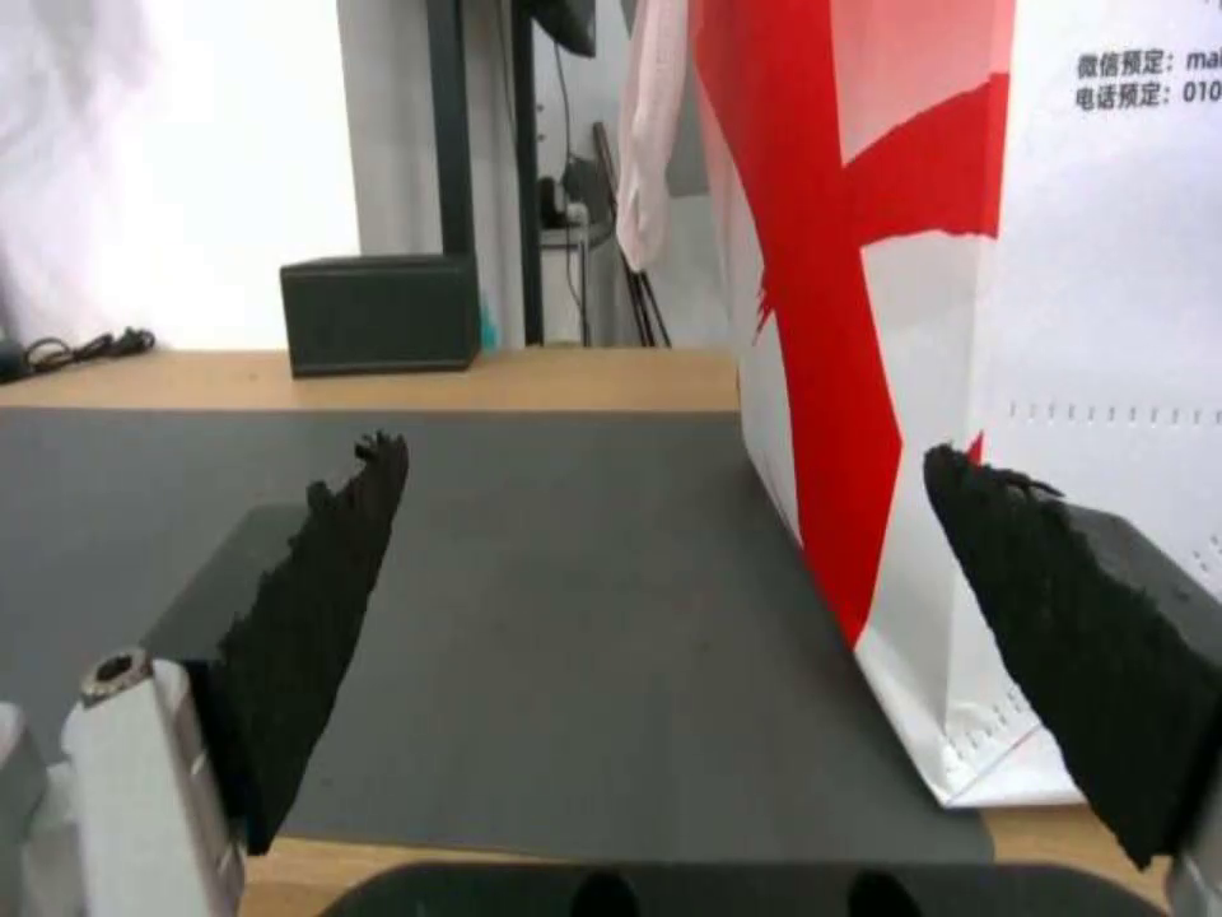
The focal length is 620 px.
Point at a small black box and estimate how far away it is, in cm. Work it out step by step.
Location: (383, 313)
Edge pixels: (285, 318), (479, 309)
Apparent size = sqrt((479 - 285)^2 + (318 - 309)^2) = 194 px
Actual size ≈ 21.7 cm
Depth = focal length * actual size / apparent size = 620 * 21.7 / 194 = 69.4 cm
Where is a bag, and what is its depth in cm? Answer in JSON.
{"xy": [969, 189], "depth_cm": 16.8}
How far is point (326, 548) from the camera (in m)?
0.100
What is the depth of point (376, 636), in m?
0.303
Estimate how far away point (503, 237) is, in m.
1.461
